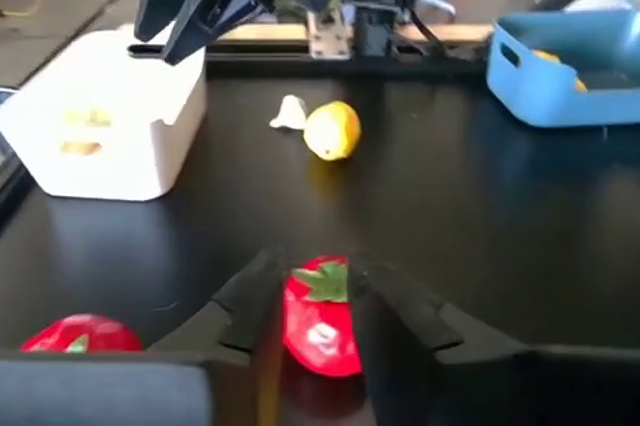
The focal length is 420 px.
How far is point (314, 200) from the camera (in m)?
0.376
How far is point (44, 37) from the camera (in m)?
3.012
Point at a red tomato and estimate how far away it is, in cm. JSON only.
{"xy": [321, 343], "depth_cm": 22.4}
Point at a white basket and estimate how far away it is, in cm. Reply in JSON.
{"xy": [66, 138], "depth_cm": 33.5}
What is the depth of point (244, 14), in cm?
27.9
